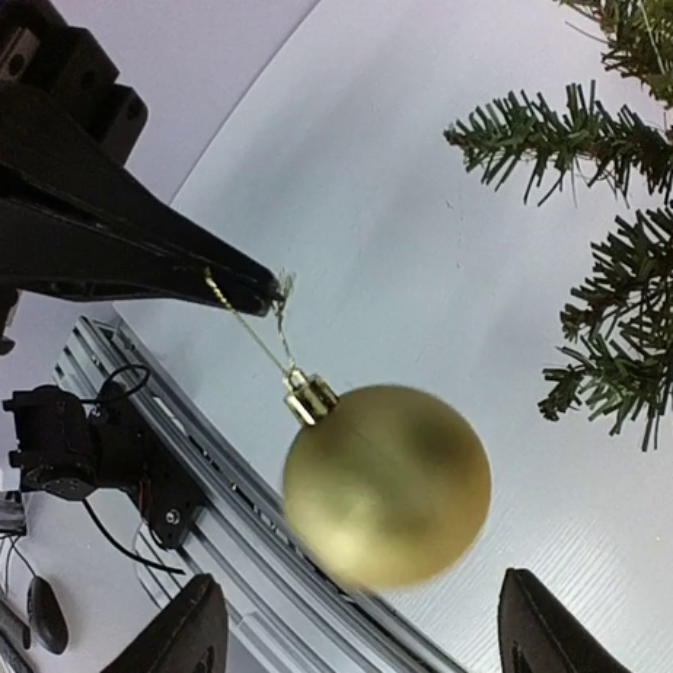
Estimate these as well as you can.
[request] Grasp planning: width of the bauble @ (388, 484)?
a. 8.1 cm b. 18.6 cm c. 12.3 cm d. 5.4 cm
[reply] d. 5.4 cm
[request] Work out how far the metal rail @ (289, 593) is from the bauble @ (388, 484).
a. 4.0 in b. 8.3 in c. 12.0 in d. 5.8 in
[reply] c. 12.0 in
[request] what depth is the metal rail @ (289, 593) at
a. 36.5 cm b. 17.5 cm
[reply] a. 36.5 cm
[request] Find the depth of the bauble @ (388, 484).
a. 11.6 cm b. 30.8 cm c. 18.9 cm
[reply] a. 11.6 cm
